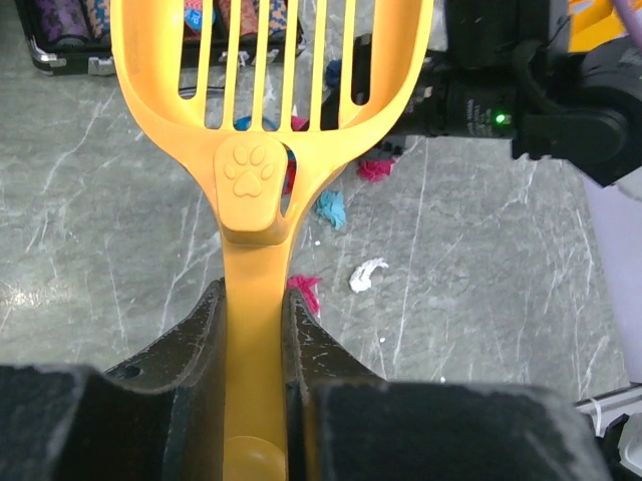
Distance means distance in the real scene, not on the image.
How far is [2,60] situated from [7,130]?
0.070 m

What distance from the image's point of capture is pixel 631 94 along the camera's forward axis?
264mm

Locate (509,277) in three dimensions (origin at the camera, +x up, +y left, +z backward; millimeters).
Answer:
(-55, -281, -680)

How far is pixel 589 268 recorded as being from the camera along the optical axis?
2.617 feet

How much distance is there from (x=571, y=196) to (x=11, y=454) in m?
0.920

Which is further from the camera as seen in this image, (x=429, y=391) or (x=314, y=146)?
(x=314, y=146)

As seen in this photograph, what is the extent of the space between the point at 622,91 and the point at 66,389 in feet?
1.042

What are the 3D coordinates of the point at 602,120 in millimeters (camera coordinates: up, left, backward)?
(70, -164, -269)

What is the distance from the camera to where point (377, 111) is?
13.7 centimetres

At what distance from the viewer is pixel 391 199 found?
590 millimetres

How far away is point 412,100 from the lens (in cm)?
34.7

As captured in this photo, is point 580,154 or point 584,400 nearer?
point 580,154

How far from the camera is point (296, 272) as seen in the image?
1.614ft

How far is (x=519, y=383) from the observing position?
0.643 m

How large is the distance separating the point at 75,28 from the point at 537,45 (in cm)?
37.8

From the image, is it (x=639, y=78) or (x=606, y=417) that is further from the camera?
(x=606, y=417)

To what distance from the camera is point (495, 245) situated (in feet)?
2.228

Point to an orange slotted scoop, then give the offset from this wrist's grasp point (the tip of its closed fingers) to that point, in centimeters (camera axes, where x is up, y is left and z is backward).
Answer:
(251,185), offset (3.2, -0.2, 3.7)
